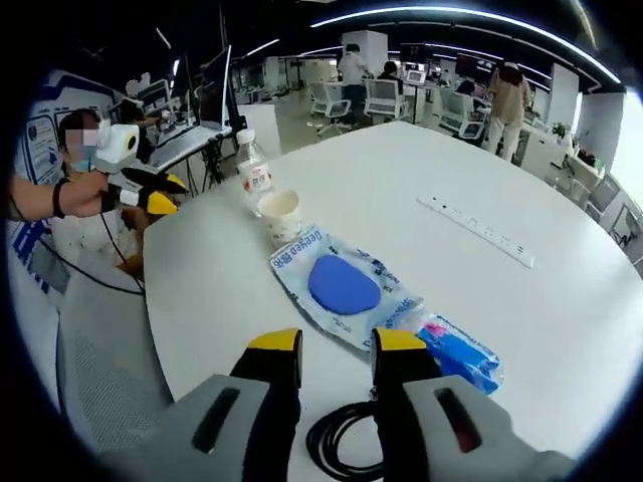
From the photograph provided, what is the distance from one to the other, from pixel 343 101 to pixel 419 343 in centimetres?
323.8

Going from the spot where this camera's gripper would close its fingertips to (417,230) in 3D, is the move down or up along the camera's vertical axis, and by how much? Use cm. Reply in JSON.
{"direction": "up", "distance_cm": 6.4}

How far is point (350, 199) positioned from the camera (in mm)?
442

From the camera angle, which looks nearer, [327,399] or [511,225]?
[327,399]

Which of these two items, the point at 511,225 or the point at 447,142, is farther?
the point at 447,142

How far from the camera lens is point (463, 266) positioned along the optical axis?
29.5cm

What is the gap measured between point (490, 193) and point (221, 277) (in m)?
0.650

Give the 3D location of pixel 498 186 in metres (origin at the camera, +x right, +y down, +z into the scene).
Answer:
(0.497, -0.146, 0.473)

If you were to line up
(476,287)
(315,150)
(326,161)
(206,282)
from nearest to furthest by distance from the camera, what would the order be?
(476,287) → (206,282) → (326,161) → (315,150)

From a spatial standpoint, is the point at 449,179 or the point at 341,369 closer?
the point at 341,369

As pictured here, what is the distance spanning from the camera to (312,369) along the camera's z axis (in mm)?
208

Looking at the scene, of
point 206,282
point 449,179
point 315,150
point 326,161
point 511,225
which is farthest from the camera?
point 315,150

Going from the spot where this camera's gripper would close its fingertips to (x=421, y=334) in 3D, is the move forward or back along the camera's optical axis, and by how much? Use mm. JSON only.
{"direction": "forward", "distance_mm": 67}

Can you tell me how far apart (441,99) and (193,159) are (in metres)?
2.903

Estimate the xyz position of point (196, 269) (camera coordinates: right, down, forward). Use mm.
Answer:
(-244, 62, 323)

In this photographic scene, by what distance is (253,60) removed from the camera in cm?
370.6

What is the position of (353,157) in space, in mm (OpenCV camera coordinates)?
(65, -235, 604)

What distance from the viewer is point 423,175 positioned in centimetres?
51.0

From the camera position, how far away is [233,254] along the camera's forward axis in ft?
1.134

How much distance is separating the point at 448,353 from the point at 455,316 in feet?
0.242

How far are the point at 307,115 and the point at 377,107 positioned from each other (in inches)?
70.21

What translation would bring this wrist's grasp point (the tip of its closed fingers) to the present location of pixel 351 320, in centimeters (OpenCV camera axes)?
(1.3, 5.0, 11.6)

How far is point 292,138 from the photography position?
2938 mm

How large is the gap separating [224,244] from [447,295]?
38.9 centimetres

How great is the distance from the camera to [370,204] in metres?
0.424

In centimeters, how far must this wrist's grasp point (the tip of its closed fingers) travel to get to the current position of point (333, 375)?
12.8

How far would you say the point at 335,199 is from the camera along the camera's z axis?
1.462 ft
